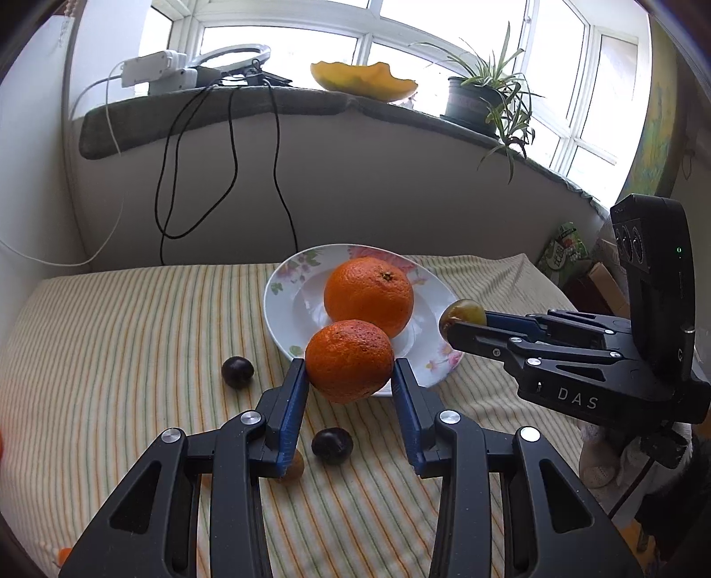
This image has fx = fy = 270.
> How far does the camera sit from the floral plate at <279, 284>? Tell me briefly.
Approximately 23.1 centimeters.
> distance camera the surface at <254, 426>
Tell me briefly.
That's 7.3 centimeters.
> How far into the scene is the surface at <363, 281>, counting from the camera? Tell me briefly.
Close to 20.4 centimeters.
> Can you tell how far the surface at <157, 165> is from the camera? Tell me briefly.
Roughly 28.5 centimeters from the viewpoint.
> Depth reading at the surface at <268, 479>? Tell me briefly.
13.7 centimeters.
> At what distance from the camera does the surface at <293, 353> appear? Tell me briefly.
It's about 18.1 centimeters away.
